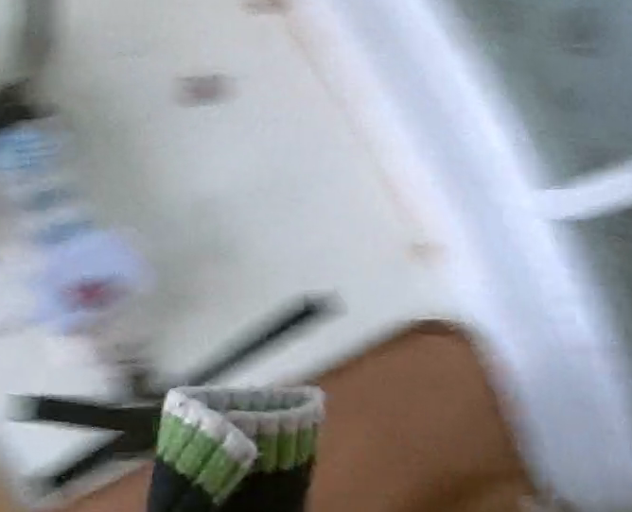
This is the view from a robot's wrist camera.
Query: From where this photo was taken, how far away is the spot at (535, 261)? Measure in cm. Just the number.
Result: 48.6
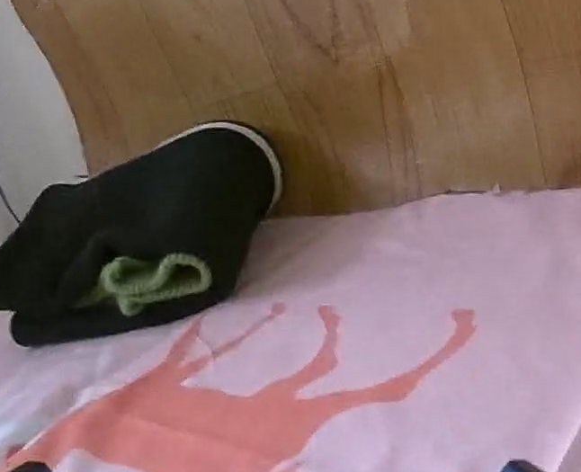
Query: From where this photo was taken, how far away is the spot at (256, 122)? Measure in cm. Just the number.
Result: 48.7
